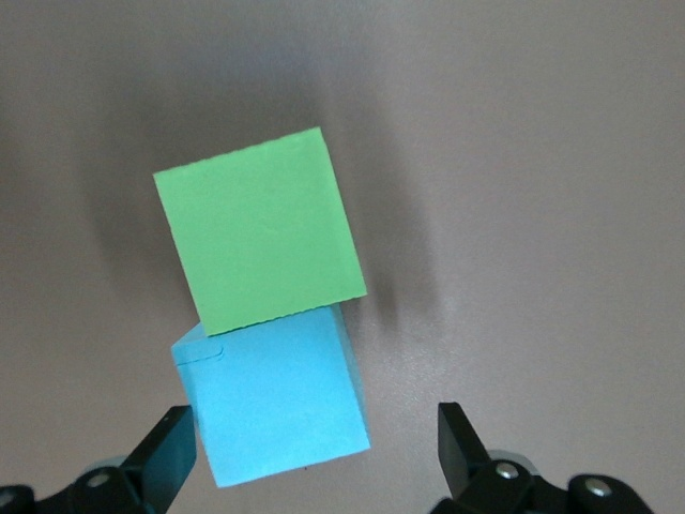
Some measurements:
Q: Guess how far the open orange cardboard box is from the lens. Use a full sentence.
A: I can't see the open orange cardboard box here.
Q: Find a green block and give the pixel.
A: (256, 229)
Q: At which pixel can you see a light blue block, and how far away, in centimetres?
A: (276, 402), 14.6 centimetres
